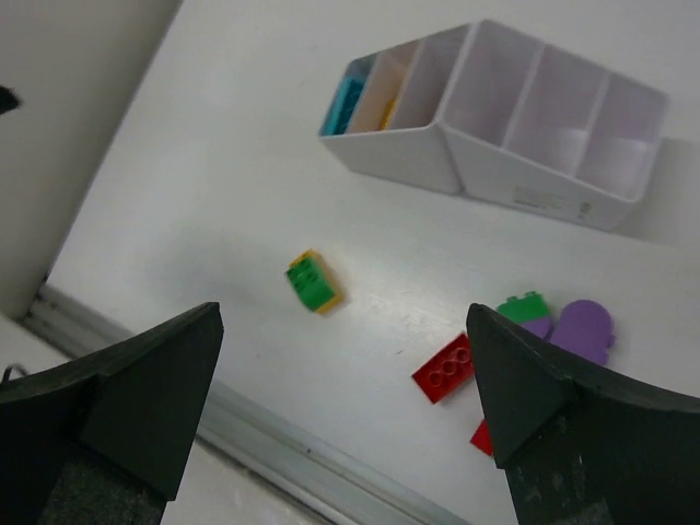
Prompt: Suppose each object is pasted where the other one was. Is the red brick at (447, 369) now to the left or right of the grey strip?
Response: Left

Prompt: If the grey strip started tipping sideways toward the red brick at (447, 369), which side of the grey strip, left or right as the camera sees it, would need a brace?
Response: Right

